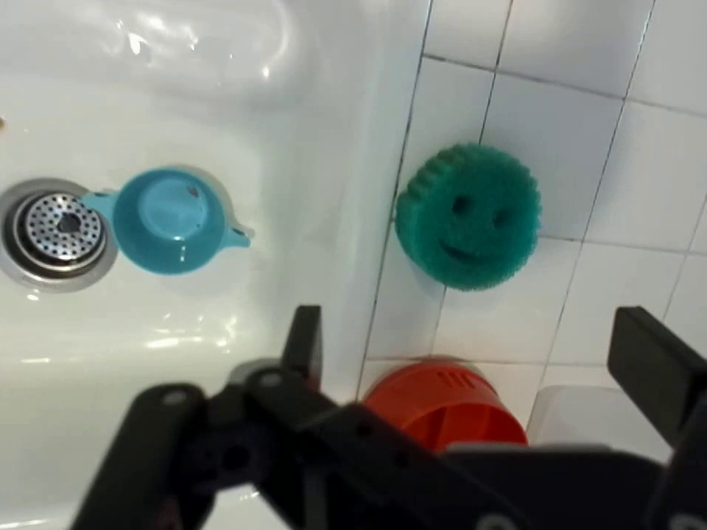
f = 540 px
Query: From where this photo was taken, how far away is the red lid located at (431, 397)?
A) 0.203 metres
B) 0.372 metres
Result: B) 0.372 metres
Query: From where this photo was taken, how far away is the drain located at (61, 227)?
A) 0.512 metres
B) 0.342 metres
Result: A) 0.512 metres
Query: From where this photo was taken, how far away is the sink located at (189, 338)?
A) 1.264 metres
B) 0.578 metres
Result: B) 0.578 metres
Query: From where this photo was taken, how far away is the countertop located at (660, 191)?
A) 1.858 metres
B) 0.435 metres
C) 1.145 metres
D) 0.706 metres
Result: B) 0.435 metres
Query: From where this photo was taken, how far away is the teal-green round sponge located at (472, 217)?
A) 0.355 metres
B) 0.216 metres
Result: A) 0.355 metres
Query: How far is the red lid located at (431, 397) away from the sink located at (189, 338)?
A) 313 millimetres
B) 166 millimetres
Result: A) 313 millimetres
